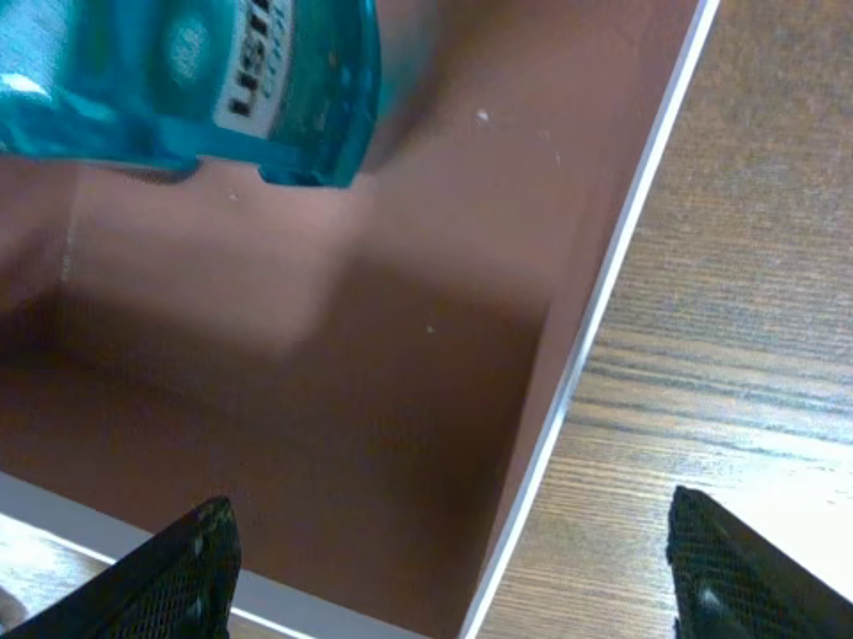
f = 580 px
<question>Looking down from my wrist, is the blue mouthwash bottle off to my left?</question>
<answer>Yes</answer>
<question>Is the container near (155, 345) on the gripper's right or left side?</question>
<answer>That's left.</answer>
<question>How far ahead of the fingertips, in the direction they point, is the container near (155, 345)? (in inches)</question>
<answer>5.3 inches forward.</answer>
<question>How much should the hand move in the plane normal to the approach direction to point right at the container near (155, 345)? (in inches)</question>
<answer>Shift 4.5 inches left and 1.4 inches down.</answer>
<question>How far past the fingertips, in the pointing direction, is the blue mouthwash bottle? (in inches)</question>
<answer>That'd be 1.0 inches.</answer>
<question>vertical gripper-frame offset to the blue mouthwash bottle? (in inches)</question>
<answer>Roughly 2.7 inches up.</answer>
